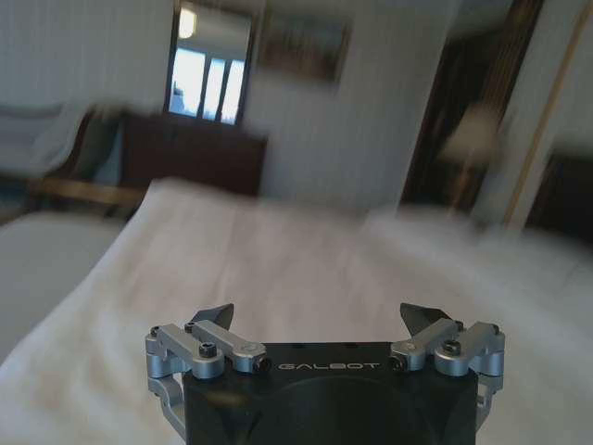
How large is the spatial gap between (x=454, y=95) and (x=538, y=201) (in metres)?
1.808

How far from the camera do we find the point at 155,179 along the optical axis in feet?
10.052

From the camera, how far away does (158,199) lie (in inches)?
58.00

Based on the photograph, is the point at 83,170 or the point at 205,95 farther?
the point at 205,95

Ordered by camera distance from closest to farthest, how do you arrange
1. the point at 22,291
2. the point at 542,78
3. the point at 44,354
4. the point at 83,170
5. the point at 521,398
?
the point at 44,354, the point at 521,398, the point at 22,291, the point at 542,78, the point at 83,170

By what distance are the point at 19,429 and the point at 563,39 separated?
2.983 metres

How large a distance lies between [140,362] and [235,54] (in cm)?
323.7

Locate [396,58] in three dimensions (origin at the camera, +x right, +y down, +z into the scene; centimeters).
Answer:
(94.6, -163.6, 352.7)

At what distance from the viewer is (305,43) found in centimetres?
334.4

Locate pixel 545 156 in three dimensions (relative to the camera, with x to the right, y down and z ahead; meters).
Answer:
(1.499, -0.435, 2.205)

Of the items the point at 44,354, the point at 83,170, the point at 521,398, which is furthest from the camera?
the point at 83,170

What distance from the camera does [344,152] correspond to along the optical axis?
3.713 m

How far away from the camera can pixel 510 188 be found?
243.5 cm

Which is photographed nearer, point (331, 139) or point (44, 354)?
point (44, 354)

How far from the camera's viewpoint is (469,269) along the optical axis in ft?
3.979

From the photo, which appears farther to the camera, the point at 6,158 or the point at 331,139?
the point at 331,139

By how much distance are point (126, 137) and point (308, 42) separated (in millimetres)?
1816

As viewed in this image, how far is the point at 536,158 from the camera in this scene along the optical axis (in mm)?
2265

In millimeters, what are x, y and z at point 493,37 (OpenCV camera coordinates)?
(1601, -1562, 2980)

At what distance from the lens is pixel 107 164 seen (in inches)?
130.87

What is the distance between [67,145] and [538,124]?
3.229 m

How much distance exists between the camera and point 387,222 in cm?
175.6

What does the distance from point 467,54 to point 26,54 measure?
12.685 feet
